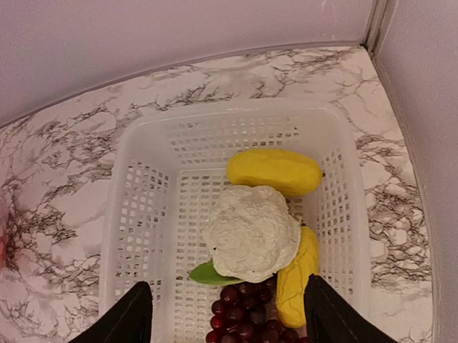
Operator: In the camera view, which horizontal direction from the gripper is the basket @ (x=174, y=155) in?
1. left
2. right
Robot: 1
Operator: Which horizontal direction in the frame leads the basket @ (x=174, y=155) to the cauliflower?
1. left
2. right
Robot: 2
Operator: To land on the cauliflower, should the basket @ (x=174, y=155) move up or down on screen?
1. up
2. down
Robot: 2
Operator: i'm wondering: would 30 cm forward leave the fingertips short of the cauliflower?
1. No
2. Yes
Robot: 1
